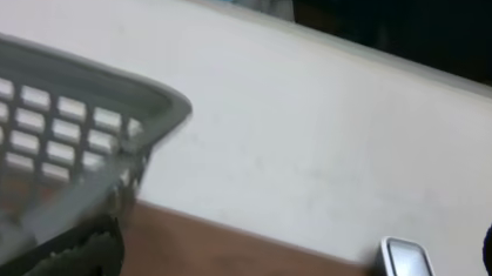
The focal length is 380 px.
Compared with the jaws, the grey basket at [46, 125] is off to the left.
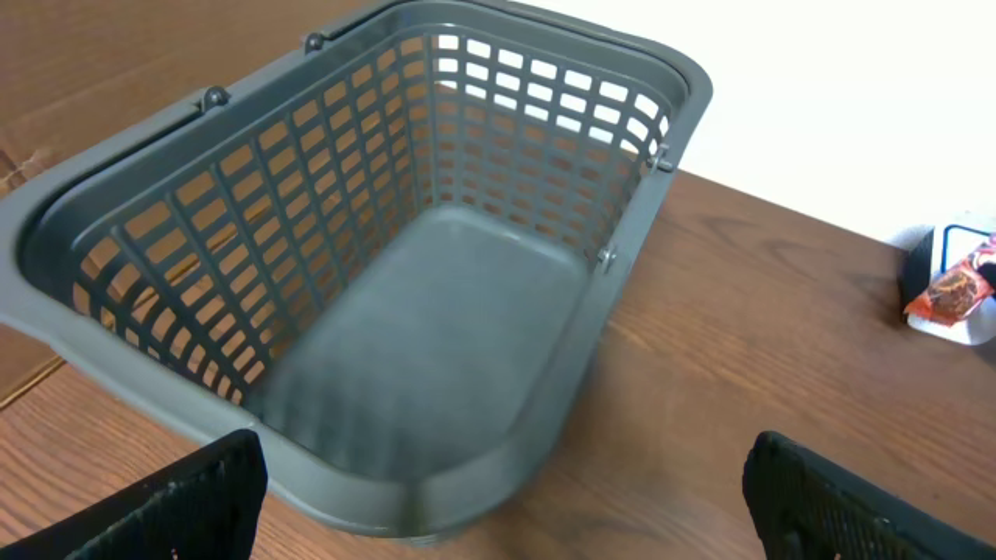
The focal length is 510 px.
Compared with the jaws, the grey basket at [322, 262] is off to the left.
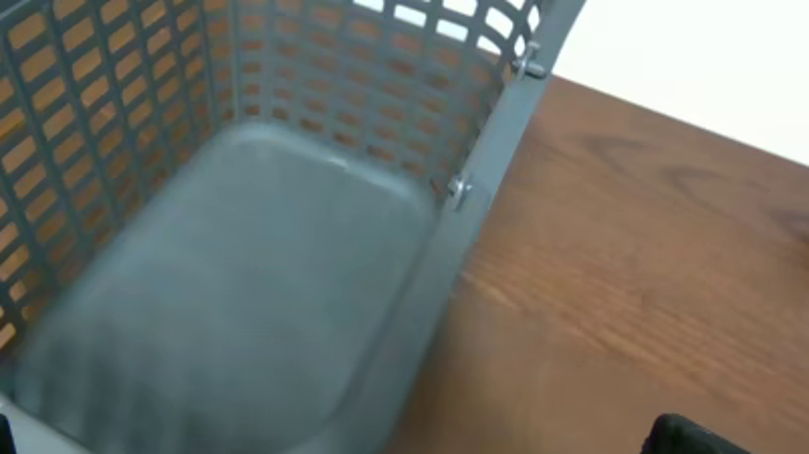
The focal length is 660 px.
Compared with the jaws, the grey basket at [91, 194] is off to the left.
